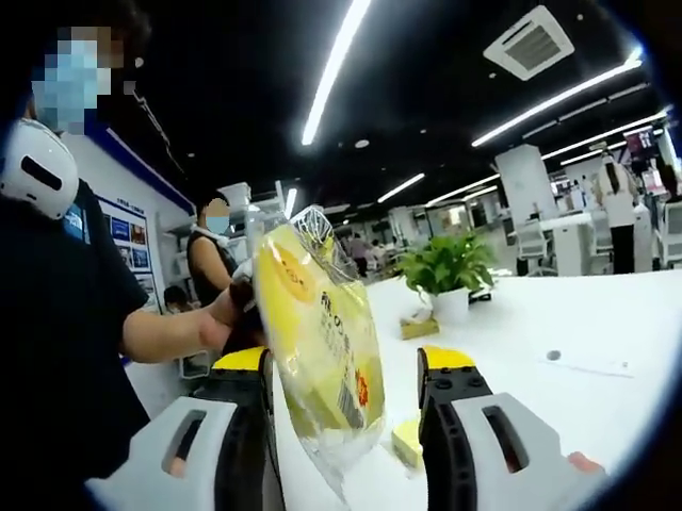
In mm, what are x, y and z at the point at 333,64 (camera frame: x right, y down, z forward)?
(-87, -1618, 1441)

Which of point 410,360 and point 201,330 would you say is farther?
point 410,360

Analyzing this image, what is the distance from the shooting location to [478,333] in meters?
0.571

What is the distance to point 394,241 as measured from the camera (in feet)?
17.468

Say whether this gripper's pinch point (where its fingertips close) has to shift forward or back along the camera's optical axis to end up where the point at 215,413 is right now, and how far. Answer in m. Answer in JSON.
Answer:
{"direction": "back", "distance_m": 0.075}

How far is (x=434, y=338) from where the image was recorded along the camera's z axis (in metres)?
0.659

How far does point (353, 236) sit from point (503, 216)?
375.8 centimetres

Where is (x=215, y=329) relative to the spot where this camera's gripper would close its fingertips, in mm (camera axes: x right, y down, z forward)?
(-151, 30, 81)

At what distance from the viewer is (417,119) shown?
2.748 metres

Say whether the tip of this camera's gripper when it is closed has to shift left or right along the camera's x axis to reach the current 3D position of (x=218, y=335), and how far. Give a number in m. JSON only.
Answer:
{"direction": "left", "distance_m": 0.146}

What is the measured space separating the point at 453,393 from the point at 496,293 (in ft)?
3.292

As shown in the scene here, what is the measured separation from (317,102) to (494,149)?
4.412m

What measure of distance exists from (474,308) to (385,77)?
7.829ft

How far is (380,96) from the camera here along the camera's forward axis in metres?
2.197

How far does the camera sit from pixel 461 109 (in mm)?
2471

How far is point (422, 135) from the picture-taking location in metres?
3.192

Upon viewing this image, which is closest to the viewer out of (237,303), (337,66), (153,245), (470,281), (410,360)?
(237,303)

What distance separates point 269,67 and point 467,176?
4.834 metres

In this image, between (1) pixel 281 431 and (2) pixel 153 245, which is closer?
(1) pixel 281 431

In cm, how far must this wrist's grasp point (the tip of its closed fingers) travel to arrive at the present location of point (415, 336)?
66.3

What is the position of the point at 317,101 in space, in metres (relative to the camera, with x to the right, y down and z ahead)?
(-0.265, -1.532, 1.916)

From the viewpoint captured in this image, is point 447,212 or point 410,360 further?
point 447,212

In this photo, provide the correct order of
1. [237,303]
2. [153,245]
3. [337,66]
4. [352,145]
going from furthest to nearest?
[352,145]
[153,245]
[337,66]
[237,303]

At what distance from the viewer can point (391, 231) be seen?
5335 mm

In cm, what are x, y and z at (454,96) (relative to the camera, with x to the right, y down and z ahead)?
(148.4, -207.9, 220.0)

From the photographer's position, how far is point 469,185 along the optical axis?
14.993ft

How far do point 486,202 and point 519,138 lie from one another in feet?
6.093
